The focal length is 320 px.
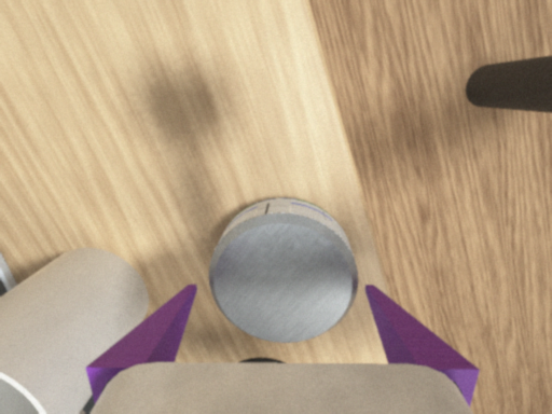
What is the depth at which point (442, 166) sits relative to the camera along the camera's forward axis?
78.4 centimetres

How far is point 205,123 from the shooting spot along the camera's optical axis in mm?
186

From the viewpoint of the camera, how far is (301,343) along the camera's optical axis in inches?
9.25

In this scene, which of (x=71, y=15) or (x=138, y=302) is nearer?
(x=71, y=15)

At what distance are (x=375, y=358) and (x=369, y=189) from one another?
622mm

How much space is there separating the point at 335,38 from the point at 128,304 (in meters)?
0.699

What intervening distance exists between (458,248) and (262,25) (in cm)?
86.9

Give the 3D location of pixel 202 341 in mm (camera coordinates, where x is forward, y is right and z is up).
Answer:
(240, -55, -100)

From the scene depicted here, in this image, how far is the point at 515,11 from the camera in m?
0.667

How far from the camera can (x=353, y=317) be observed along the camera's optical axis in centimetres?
22.4

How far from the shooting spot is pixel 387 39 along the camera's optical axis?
700 millimetres

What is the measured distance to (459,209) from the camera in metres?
0.818

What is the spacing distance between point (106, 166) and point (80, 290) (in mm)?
74

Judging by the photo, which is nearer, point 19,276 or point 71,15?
point 71,15

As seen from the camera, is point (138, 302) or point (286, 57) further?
point (138, 302)

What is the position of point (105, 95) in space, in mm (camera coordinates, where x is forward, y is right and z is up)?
(184, -98, 64)

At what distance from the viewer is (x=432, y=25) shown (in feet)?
2.249
